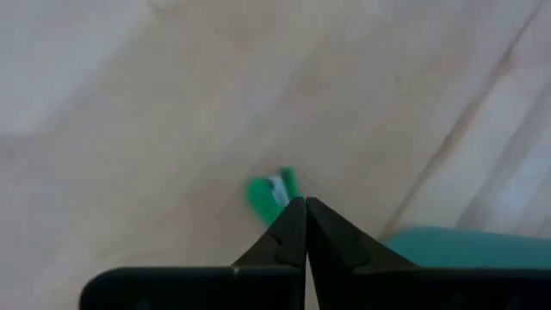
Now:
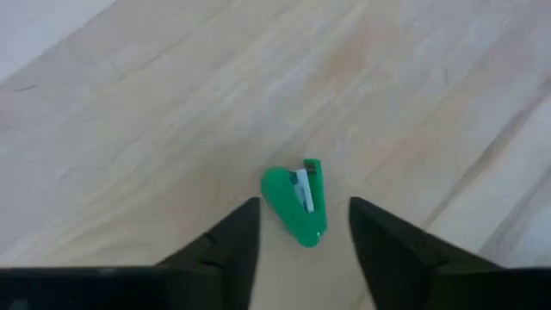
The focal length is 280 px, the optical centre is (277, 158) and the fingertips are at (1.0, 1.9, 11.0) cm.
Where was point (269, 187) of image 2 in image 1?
[254, 195]
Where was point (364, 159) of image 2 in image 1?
[333, 159]
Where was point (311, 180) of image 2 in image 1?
[286, 185]
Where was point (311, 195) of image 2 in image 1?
[287, 197]
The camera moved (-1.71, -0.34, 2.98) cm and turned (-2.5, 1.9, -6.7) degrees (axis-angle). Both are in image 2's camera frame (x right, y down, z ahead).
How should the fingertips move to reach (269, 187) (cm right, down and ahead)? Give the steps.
Same point in image 1: (254, 195)
Lens distortion: small
With the camera's turn undone = (254, 195) rotated by (2.5, -1.9, 6.7) degrees = (241, 179)
Shift in x = 241 - 269 = -28 px
Pixels from centre = 241 - 277 = -36 px
Depth = (focal length · move right - pixels from centre · move ahead) / shift = (280 · (-1.71) - (-36) · 2.98) / (-28) = (-478.8 - (-107.28)) / (-28) = -371.52 / (-28) = 13.3 cm
Right of the camera = (x - centre x) · depth / focal length = (269 - 277) · 13.3 / 280 = -0.4 cm
Down from the camera = (y - centre y) · depth / focal length = (187 - 158) · 13.3 / 280 = 1.4 cm
From the fingertips = (right, down, depth) - fingertips = (-0.4, 1.4, 13.3) - (1.0, 1.9, 11.0) = (-1.4, -0.5, 2.3) cm
Would closing now pinch that exact spot? no
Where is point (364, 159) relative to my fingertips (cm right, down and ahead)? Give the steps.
Same point in image 1: (333, 159)
Lens distortion: small
With the camera's turn undone = (333, 159) rotated by (2.5, -1.9, 6.7) degrees = (324, 153)
Shift in x = 324 - 364 = -40 px
Pixels from centre = 324 - 277 = 47 px
Depth = (focal length · move right - pixels from centre · move ahead) / shift = (280 · (-1.71) - 47 · 2.98) / (-40) = (-478.8 - 140.06) / (-40) = -618.86 / (-40) = 15.5 cm
Right of the camera = (x - centre x) · depth / focal length = (364 - 277) · 15.5 / 280 = 4.8 cm
Down from the camera = (y - centre y) · depth / focal length = (159 - 158) · 15.5 / 280 = 0.1 cm
From the fingertips = (right, down, depth) - fingertips = (4.8, 0.1, 15.5) - (1.0, 1.9, 11.0) = (3.8, -1.8, 4.5) cm
Would closing now pinch that exact spot? no
